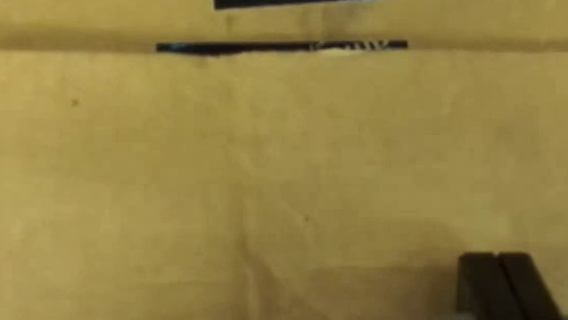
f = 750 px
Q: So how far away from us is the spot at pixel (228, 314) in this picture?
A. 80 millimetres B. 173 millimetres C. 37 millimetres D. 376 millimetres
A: B. 173 millimetres
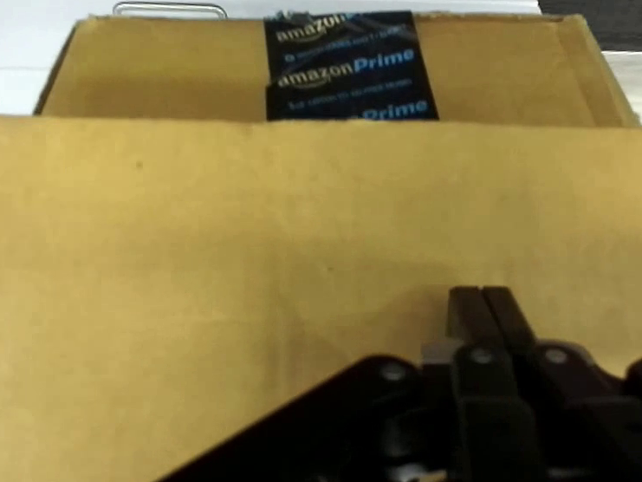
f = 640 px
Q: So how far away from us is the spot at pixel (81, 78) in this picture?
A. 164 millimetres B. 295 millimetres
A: B. 295 millimetres
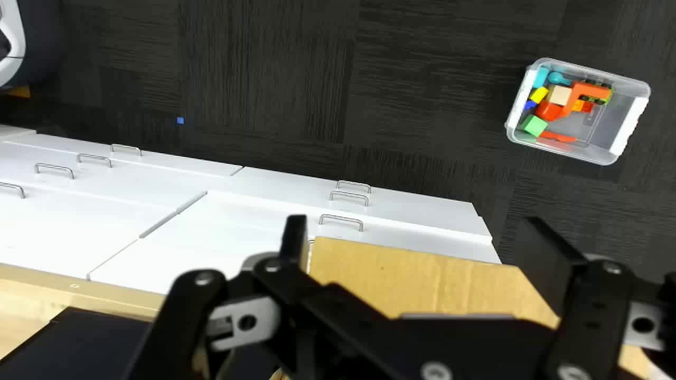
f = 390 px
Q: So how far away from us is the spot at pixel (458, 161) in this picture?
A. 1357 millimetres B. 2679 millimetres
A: A. 1357 millimetres
